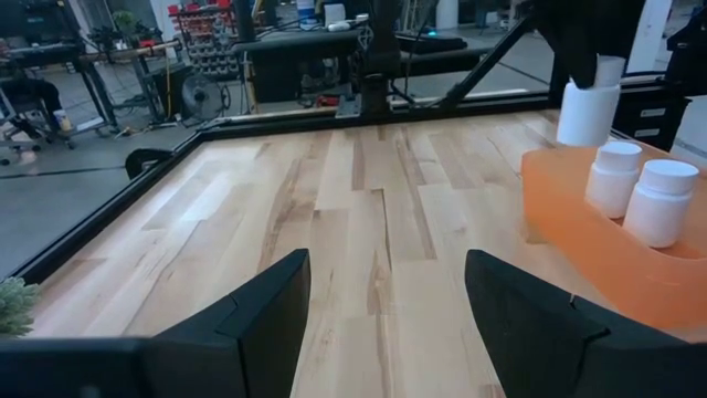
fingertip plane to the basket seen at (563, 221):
190 mm
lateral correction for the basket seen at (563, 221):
right
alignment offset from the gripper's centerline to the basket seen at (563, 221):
170 mm to the right / 66 mm down
